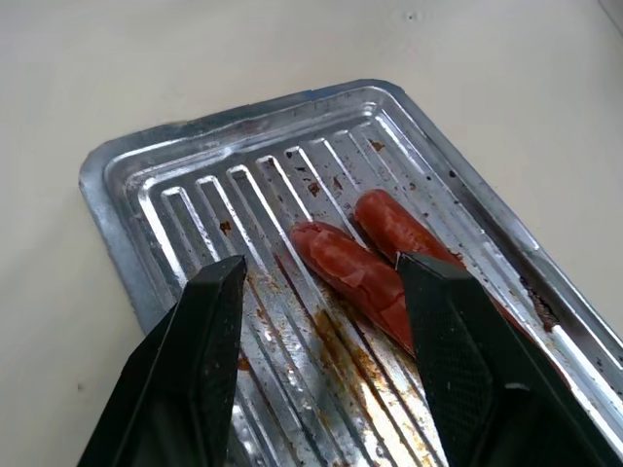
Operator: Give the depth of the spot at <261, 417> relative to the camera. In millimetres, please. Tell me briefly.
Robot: The spot at <261, 417> lies at roughly 112 mm from the camera.
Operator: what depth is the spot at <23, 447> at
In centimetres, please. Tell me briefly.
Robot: From the viewpoint of this photo, the spot at <23, 447> is 10.0 cm away.
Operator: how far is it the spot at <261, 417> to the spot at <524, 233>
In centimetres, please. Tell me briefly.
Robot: Between the spot at <261, 417> and the spot at <524, 233>, the distance is 11.9 cm.
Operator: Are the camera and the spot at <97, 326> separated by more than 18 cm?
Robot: no
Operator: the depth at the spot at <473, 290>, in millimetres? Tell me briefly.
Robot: In camera coordinates, the spot at <473, 290> has a depth of 72 mm.
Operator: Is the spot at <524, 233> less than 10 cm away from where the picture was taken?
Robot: no
